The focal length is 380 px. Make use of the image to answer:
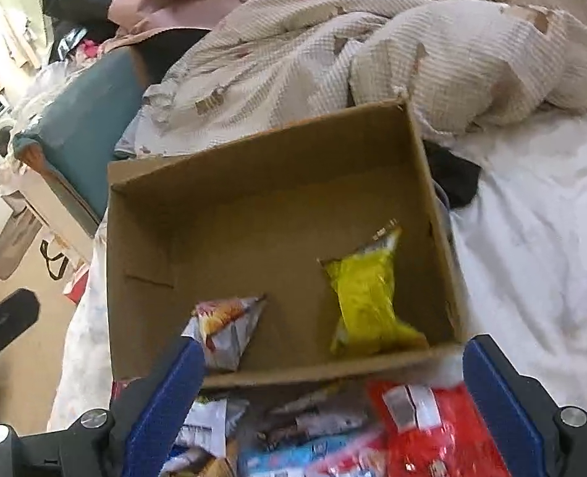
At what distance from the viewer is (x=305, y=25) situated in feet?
1.995

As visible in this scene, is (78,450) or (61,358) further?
(61,358)

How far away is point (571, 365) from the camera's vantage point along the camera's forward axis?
0.229m

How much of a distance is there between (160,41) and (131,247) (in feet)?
2.520

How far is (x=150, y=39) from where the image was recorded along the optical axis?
858mm

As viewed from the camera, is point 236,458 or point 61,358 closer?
point 236,458

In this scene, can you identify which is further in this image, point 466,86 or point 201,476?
point 466,86

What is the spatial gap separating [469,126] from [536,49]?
0.473 feet

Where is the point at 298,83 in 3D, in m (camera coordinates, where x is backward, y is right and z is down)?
(-0.548, 0.004, -0.235)

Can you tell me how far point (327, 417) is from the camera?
0.266 metres

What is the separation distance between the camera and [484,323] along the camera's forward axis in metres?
0.289

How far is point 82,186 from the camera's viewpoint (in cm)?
61.6

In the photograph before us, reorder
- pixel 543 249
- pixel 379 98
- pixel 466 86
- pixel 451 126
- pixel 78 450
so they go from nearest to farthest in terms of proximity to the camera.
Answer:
pixel 78 450 → pixel 543 249 → pixel 466 86 → pixel 451 126 → pixel 379 98

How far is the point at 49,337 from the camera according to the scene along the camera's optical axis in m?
1.256

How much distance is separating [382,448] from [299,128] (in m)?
0.246

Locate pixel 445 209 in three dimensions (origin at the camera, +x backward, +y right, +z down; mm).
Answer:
(-358, 151, -30)

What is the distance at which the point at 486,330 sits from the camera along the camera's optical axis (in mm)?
284

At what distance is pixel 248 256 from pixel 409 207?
0.165 metres

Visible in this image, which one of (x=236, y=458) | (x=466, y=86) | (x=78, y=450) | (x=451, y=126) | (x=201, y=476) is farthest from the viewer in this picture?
(x=451, y=126)

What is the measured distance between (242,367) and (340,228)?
0.528 ft

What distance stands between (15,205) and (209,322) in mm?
2891

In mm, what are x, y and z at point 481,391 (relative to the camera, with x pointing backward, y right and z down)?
(-91, 51, 43)

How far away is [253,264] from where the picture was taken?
14.83 inches
